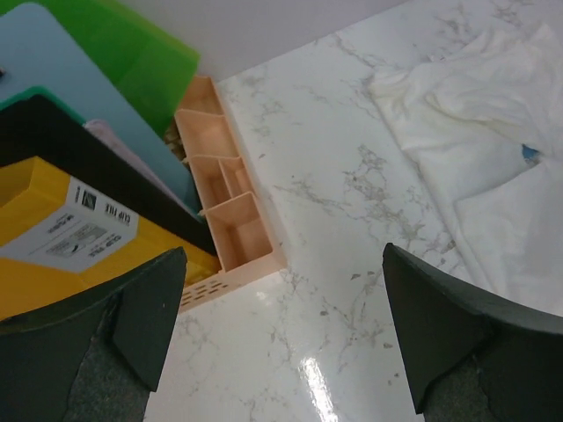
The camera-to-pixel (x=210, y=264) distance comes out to 396 mm.
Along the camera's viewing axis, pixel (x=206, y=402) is 433 mm out.
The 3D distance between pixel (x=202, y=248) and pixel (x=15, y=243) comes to 199 mm.
